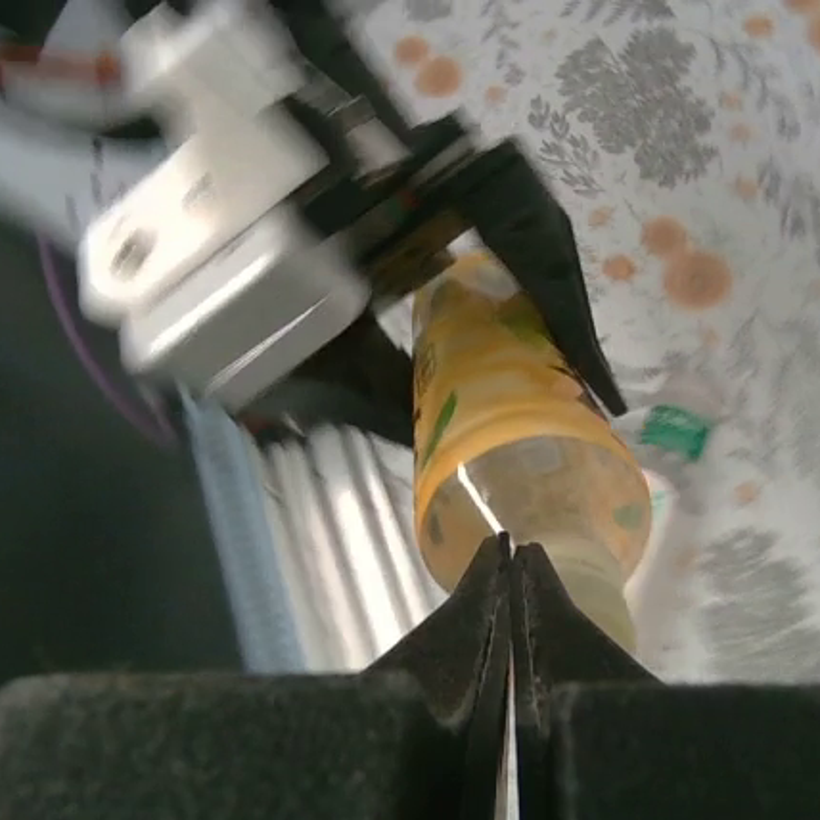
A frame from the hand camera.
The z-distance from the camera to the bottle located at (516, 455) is 0.174 metres.
